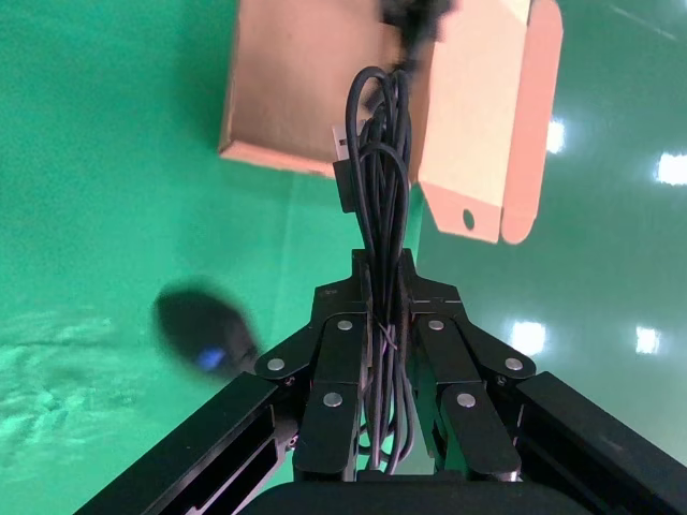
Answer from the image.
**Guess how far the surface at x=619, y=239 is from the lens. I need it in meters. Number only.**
0.673

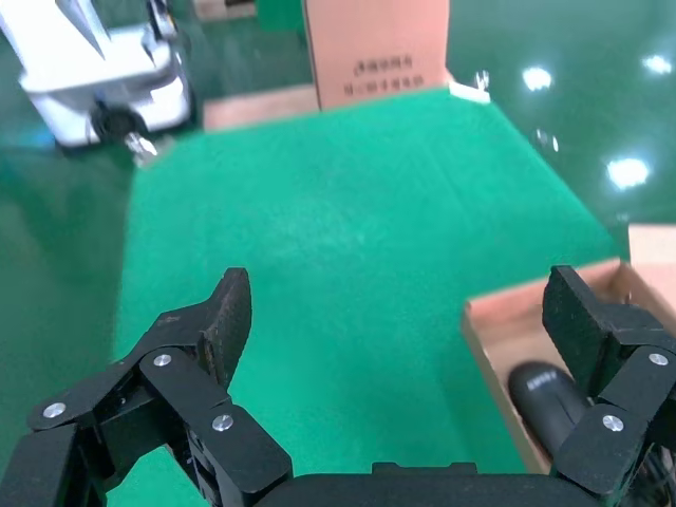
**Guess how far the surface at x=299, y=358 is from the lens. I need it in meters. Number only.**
0.481

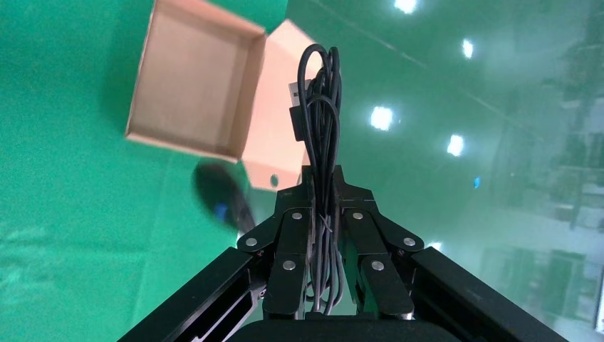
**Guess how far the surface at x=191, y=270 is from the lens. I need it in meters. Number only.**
0.548

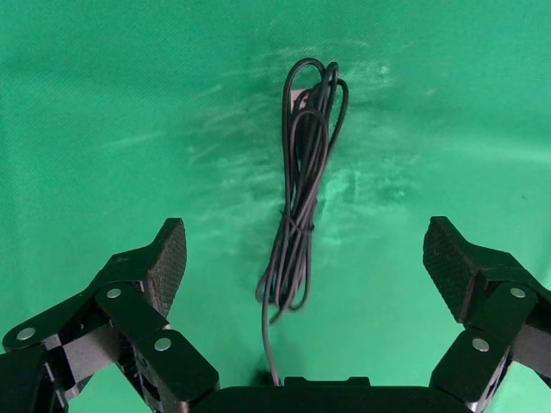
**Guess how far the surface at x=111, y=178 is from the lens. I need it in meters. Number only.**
0.208

